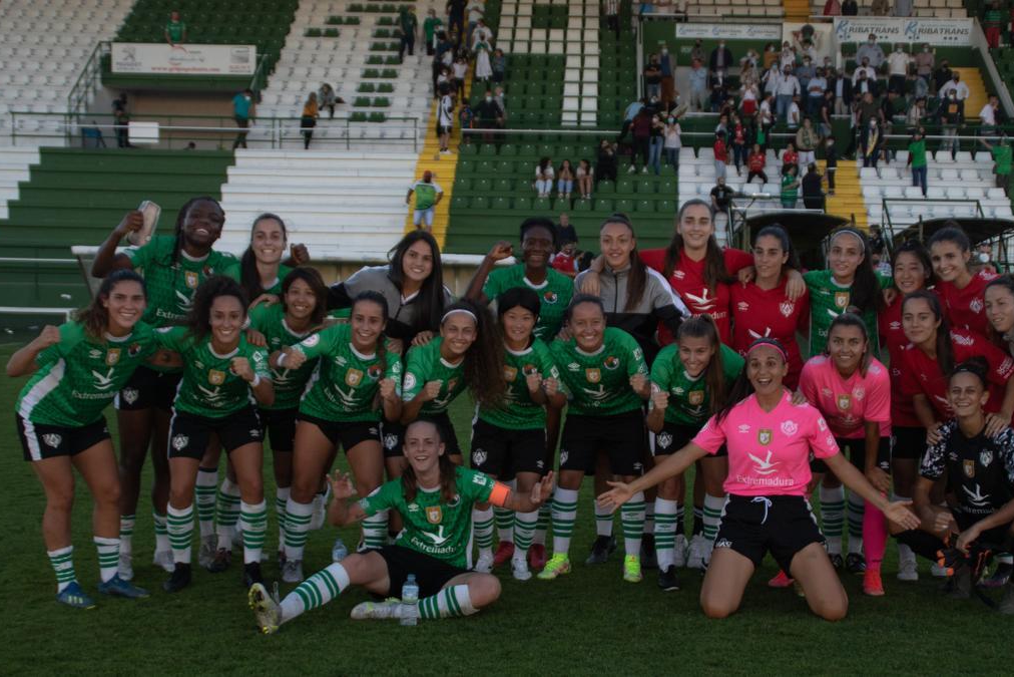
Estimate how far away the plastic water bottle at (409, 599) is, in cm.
515.0
